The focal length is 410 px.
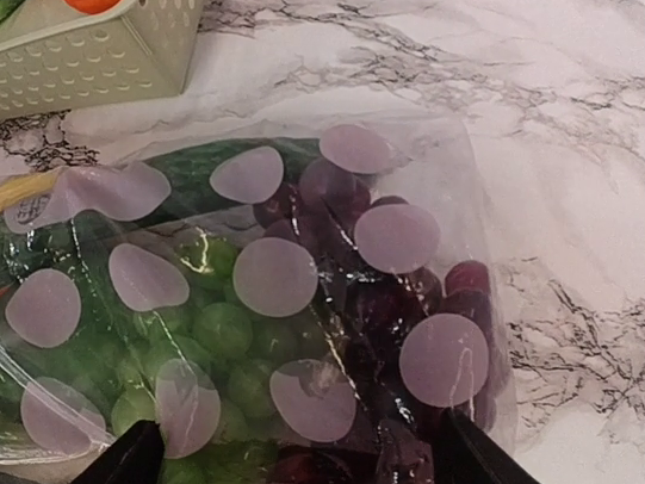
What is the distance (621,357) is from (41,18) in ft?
1.539

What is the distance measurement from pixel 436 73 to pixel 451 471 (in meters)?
0.195

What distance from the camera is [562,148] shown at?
19.4cm

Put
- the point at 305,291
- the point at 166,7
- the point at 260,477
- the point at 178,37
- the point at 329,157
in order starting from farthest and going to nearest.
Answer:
the point at 178,37 → the point at 166,7 → the point at 329,157 → the point at 305,291 → the point at 260,477

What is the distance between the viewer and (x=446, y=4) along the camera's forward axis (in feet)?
0.722

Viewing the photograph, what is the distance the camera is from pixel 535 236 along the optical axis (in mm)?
185

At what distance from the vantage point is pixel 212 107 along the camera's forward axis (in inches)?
8.50

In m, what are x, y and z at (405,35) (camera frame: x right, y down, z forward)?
(0.050, -0.120, 0.216)

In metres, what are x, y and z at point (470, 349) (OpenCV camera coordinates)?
(0.041, 0.029, 0.105)

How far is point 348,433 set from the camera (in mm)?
98

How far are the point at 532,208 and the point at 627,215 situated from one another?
0.062m

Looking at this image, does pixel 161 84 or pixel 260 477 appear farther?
pixel 161 84

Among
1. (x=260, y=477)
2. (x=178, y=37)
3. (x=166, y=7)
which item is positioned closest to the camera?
(x=260, y=477)

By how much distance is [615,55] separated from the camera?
0.204 m

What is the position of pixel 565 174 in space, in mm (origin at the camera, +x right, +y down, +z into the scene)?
(130, -35, 190)

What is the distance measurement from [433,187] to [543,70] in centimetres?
10.7

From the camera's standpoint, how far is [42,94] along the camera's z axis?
0.201 m

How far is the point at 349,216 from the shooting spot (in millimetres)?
126

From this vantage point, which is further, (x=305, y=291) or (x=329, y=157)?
(x=329, y=157)

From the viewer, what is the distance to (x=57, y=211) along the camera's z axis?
12.2 centimetres

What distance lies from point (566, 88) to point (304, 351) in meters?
0.212

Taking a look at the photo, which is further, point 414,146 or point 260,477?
point 414,146

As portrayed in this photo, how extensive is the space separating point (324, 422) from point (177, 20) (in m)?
0.209
